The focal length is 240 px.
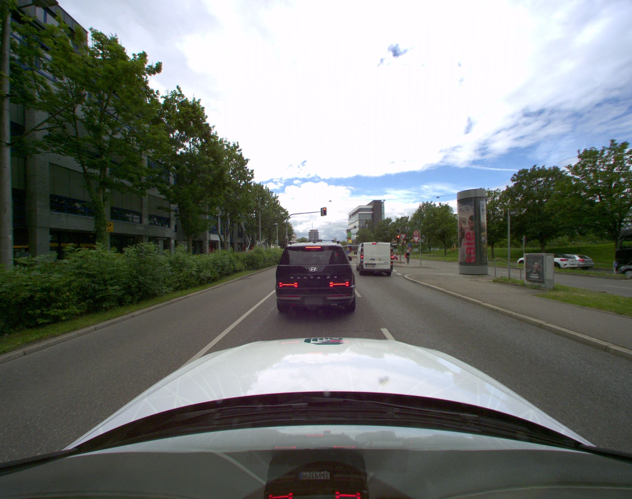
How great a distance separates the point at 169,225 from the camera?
24139 millimetres

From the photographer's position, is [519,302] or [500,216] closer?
[519,302]

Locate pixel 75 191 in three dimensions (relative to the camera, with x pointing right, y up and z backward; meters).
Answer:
(-15.40, 3.49, -14.85)

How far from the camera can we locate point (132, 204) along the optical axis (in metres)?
19.4

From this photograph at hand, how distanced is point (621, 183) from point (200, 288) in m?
33.1

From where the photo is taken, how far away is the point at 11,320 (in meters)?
4.63

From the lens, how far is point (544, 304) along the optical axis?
230 inches

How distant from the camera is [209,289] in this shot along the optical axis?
401 inches

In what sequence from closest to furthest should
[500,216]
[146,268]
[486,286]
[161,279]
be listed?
[146,268] < [161,279] < [486,286] < [500,216]

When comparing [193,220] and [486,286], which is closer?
[486,286]

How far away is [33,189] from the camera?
12886 mm

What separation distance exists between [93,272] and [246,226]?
44673 mm

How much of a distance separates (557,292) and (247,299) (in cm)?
942

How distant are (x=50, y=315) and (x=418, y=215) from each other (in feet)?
211

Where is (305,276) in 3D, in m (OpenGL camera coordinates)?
(-0.33, -0.60, -5.08)

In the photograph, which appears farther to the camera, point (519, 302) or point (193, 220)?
point (193, 220)

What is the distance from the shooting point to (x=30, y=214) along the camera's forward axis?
1288cm

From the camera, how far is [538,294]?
22.8 feet

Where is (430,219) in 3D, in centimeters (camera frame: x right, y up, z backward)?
(2071, 538, -4449)

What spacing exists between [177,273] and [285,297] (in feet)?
21.0

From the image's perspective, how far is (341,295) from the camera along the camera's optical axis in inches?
197

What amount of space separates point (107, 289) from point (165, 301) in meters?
1.66

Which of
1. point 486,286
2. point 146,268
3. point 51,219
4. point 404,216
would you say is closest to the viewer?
point 146,268
